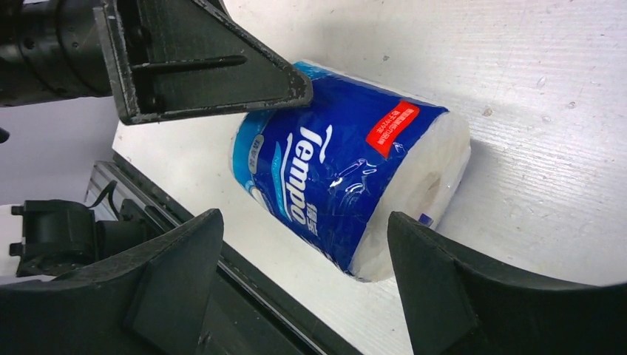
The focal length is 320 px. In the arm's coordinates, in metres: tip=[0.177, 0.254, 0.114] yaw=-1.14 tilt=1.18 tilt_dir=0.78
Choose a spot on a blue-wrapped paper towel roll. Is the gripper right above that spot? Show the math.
Blue-wrapped paper towel roll: pixel (358, 157)
Going straight down, the gripper lands at: (321, 217)
Offset right in the image ≈ 0.023 m
Offset up in the image ≈ 0.027 m
Image right, in the arm's axes = (cos(yaw), sin(yaw)) = (cos(-1.14), sin(-1.14)) = (0.418, -0.909)
Image up, in the arm's axes = (-sin(yaw), cos(yaw)) = (0.909, 0.418)
Move = offset right × image right + offset up × image up = 0.023 × (0.418, -0.909) + 0.027 × (0.909, 0.418) = (0.034, -0.010) m
Goal = tip + move = (0.177, 0.254) + (0.034, -0.010) = (0.211, 0.244) m
Distance to move = √(0.034² + (-0.010)²) = 0.035 m
Lined up (within 0.02 m)? 0.035 ≥ 0.02, so no
